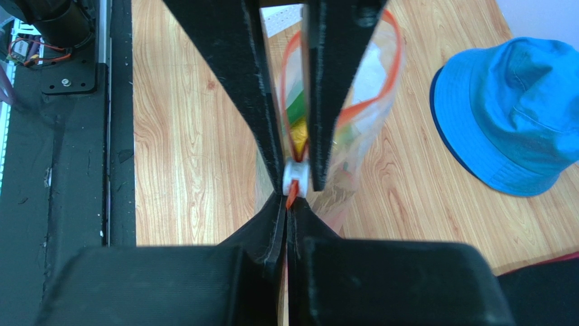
Point 414,165 is at a depth of 45.0 cm.
Seen from the camera, point 459,137 lies at a depth of 46.0 cm.
The additional distance from the camera to point 476,161, beyond point 537,125, is 7.8 cm.
Looking at point 424,87 and point 243,35, the camera sits closer to point 243,35.
The scene depth at point 224,80 is 8.2 cm.
distance from point 224,80 to point 424,87 is roughly 50.4 cm
Going straight from point 537,125 to point 414,165 covers 15.7 cm.
